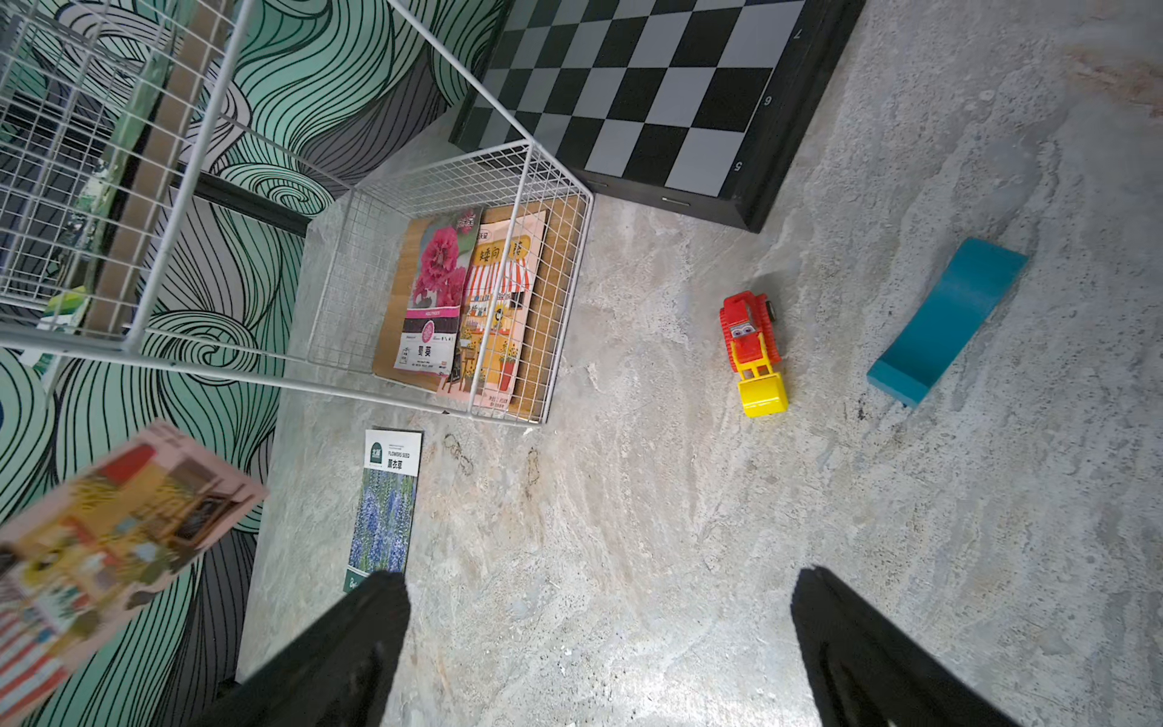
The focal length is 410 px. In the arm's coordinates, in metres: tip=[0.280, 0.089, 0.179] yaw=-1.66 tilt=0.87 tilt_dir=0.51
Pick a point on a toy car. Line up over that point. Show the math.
Toy car: pixel (745, 314)
Going straight down, the gripper lands at: (760, 514)
Error right in the image ≈ 0.005 m, after correcting for the viewing angle (in raw pixels, the point is left of the landing spot)
Error up in the image ≈ 0.110 m
Image right, in the arm's axes = (cos(yaw), sin(yaw)) = (cos(-1.66), sin(-1.66)) = (-0.089, -0.996)
Image up, in the arm's axes = (-sin(yaw), cos(yaw)) = (0.996, -0.089)
Move = error right × image right + error up × image up = 0.005 × (-0.089, -0.996) + 0.110 × (0.996, -0.089) = (0.109, -0.015) m
Target = tip + move = (0.280, 0.089) + (0.109, -0.015) = (0.389, 0.074) m
Distance to move = √(0.109² + (-0.015)²) = 0.110 m
Lined up before the move (within 0.02 m)? 0.110 ≥ 0.02, so no
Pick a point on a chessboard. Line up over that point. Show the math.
Chessboard: pixel (668, 94)
Going straight down, the gripper lands at: (760, 514)
Error right in the image ≈ -0.035 m
Error up in the image ≈ 0.270 m
Image right, in the arm's axes = (cos(yaw), sin(yaw)) = (cos(-1.66), sin(-1.66)) = (-0.089, -0.996)
Image up, in the arm's axes = (-sin(yaw), cos(yaw)) = (0.996, -0.089)
Move = error right × image right + error up × image up = -0.035 × (-0.089, -0.996) + 0.270 × (0.996, -0.089) = (0.272, 0.011) m
Target = tip + move = (0.280, 0.089) + (0.272, 0.011) = (0.552, 0.100) m
Distance to move = √(0.272² + 0.011²) = 0.272 m
Lined up before the move (within 0.02 m)? 0.272 ≥ 0.02, so no
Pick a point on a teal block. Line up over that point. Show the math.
Teal block: pixel (983, 268)
Going straight down, the gripper lands at: (760, 514)
Error right in the image ≈ 0.112 m
Error up in the image ≈ 0.112 m
Image right, in the arm's axes = (cos(yaw), sin(yaw)) = (cos(-1.66), sin(-1.66)) = (-0.089, -0.996)
Image up, in the arm's axes = (-sin(yaw), cos(yaw)) = (0.996, -0.089)
Move = error right × image right + error up × image up = 0.112 × (-0.089, -0.996) + 0.112 × (0.996, -0.089) = (0.102, -0.122) m
Target = tip + move = (0.280, 0.089) + (0.102, -0.122) = (0.382, -0.033) m
Distance to move = √(0.102² + (-0.122)²) = 0.159 m
Lined up before the move (within 0.02 m)? 0.159 ≥ 0.02, so no
